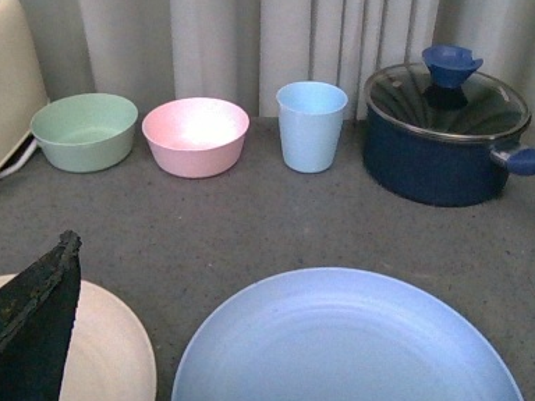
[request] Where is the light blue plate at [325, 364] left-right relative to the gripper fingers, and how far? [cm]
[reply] 3.9 cm to the right.
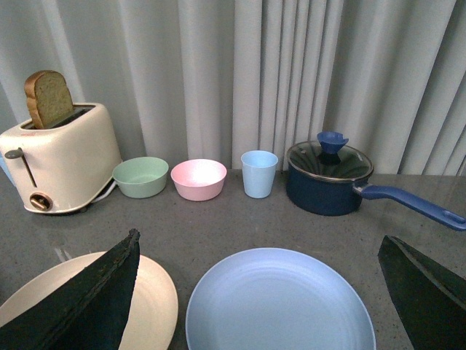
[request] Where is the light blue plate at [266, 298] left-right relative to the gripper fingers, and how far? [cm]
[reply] 3.7 cm to the right.
